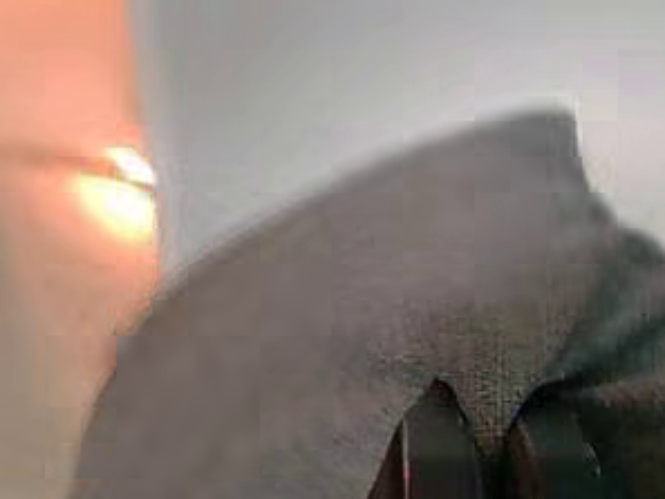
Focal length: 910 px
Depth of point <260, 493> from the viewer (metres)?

0.128

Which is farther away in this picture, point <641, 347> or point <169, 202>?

point <169, 202>

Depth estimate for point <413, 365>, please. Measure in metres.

0.115

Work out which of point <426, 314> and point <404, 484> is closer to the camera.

point <404, 484>

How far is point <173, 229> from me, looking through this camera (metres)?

0.520

